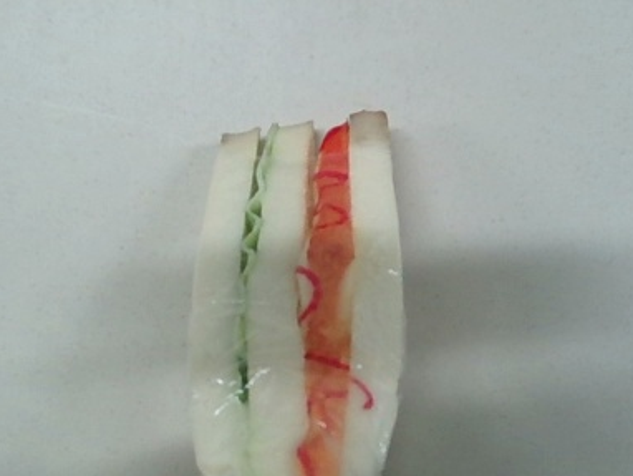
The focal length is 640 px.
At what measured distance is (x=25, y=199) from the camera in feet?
0.67

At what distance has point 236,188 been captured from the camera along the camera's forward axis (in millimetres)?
156

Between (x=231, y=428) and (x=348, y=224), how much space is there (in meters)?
0.05

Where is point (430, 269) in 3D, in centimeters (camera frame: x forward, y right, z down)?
(20.8, 3.7, 1.0)

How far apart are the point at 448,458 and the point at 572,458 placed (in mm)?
44

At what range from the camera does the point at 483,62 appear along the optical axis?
20.2 cm

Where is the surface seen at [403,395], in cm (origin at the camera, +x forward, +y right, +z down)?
(21.2, 2.9, 5.3)

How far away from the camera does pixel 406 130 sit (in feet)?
0.67

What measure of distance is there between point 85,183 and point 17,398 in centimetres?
7.4

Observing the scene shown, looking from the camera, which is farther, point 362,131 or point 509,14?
point 509,14

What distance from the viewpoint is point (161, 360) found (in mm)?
209

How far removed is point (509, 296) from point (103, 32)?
0.15m

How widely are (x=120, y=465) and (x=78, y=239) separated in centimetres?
7.6

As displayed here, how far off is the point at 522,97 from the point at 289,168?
89 mm

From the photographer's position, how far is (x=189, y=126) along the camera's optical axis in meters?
0.20

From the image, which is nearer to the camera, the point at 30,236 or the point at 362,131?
the point at 362,131

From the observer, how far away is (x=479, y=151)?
20.5cm

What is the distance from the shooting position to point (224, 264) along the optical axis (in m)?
0.14

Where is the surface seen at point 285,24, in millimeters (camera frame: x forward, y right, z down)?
(200, -9, -65)

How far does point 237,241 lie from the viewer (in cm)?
14.5
